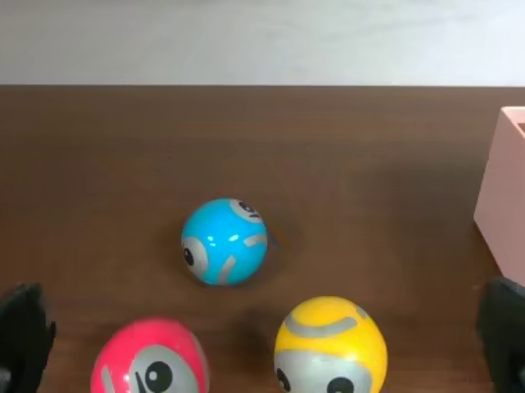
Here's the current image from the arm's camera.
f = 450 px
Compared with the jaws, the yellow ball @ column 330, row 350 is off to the right.
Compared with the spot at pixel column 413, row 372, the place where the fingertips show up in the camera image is higher.
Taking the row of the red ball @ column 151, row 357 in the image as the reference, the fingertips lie above it.
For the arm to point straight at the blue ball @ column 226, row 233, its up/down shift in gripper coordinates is 4in down.
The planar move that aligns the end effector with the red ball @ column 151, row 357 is 2in to the left and 4in down.
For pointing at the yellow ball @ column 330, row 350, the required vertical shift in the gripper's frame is down.
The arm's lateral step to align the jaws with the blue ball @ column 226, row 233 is 1in to the left.
